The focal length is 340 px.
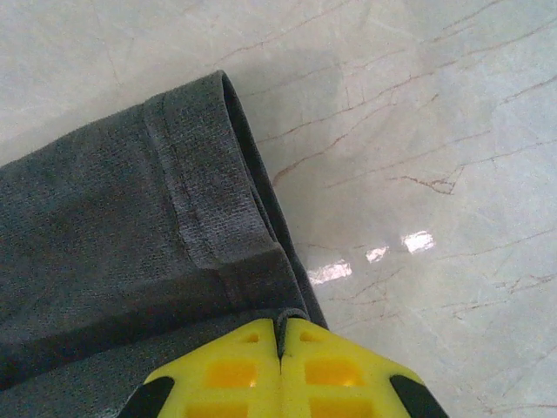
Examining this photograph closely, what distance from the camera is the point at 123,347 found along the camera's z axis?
118mm

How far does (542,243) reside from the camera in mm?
115

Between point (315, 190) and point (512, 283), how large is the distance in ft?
0.26

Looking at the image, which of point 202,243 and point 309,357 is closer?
point 309,357

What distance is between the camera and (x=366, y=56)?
98 millimetres

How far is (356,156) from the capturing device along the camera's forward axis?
10.8 centimetres

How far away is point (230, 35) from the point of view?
0.10 meters

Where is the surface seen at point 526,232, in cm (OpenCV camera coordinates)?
(8.5, 0.8, 11.4)

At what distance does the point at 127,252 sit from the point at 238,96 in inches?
2.36

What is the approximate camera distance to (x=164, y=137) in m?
0.10

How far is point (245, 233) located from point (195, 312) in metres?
0.04

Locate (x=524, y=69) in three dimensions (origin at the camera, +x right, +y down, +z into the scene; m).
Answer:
(0.073, -0.041, 0.098)

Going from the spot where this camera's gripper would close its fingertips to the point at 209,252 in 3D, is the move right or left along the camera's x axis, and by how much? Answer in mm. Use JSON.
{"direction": "left", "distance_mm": 21}

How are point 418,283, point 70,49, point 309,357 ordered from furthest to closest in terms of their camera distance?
1. point 418,283
2. point 70,49
3. point 309,357

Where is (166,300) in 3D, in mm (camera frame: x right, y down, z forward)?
(-36, 30, 113)

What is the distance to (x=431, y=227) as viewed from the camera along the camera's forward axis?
0.377ft

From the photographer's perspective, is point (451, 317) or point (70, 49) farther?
point (451, 317)

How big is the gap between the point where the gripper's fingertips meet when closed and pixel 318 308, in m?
0.04

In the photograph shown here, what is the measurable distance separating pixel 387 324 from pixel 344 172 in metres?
0.06

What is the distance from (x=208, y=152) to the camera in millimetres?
94

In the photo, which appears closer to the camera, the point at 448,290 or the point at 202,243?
the point at 202,243

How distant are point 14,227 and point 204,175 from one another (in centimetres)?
6.9

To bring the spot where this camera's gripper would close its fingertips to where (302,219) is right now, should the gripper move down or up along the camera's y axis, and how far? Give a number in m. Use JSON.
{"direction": "up", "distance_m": 0.032}

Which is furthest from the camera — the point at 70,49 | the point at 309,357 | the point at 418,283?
the point at 418,283

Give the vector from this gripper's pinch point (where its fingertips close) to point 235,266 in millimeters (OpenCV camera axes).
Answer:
(-14, -18, 15)

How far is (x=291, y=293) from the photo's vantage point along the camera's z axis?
0.366ft

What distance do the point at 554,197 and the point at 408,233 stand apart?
1.87 inches
